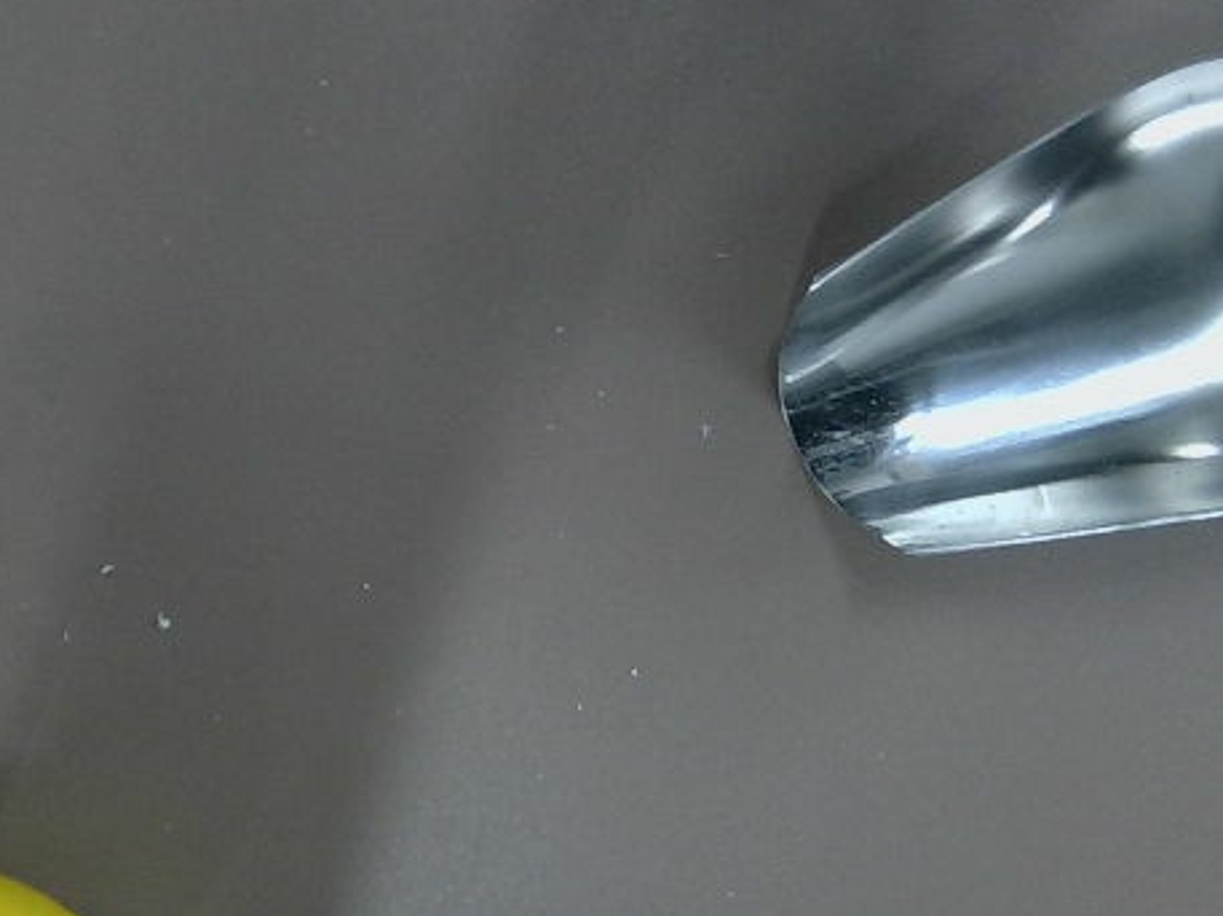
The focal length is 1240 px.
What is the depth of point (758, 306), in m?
0.30
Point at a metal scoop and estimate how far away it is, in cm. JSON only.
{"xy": [1138, 330], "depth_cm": 28.5}
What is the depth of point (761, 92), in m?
0.30
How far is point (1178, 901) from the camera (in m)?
0.31
